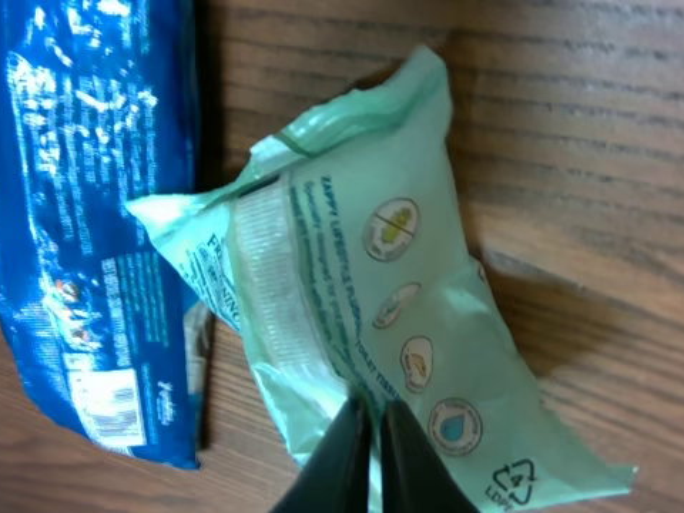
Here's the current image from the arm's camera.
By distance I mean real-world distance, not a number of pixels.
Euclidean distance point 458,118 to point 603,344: 74 mm.
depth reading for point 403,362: 95 mm.
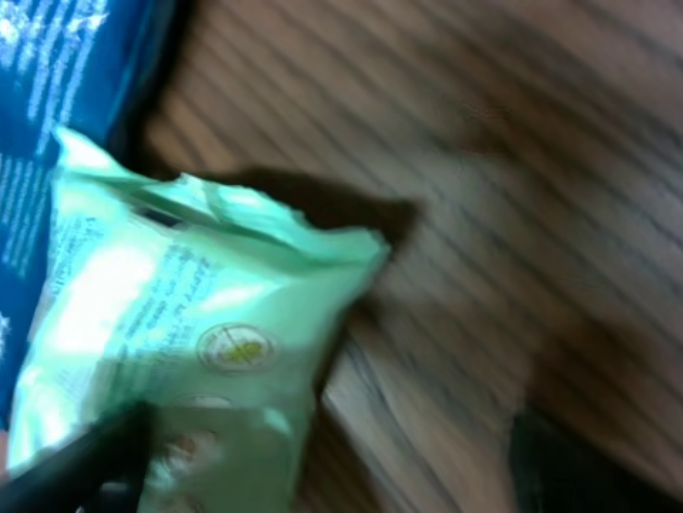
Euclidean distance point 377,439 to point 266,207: 66 mm.
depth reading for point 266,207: 93 mm.
